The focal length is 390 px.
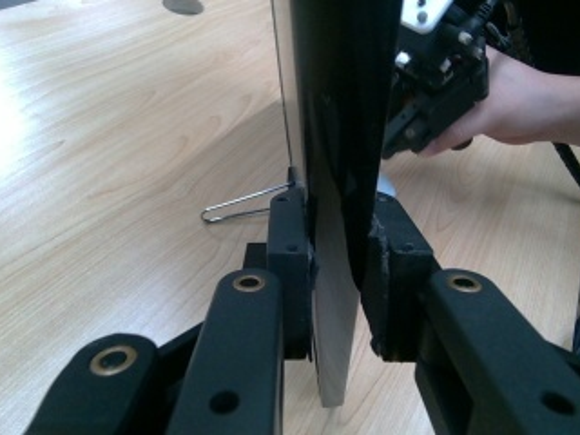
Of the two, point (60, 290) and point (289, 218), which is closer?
point (289, 218)

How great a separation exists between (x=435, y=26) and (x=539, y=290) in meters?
0.236

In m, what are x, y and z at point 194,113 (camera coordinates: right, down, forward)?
(-0.088, -0.096, 0.362)

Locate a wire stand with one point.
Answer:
(243, 205)

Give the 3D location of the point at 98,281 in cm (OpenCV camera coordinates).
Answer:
(-12.1, 4.1, 24.8)

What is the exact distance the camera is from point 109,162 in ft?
1.006

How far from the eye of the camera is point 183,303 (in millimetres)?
252

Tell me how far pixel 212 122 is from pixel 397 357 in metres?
0.315

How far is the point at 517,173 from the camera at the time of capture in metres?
0.420

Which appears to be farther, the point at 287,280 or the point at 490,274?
the point at 490,274

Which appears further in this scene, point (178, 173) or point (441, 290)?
point (178, 173)

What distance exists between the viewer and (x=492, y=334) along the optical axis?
0.197 feet

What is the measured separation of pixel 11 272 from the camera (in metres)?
0.238

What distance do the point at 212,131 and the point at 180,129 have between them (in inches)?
1.11

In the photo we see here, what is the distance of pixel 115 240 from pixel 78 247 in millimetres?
22

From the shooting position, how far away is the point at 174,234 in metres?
0.281

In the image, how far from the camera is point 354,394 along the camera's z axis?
0.241 metres

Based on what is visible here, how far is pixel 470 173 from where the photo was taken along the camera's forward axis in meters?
0.401
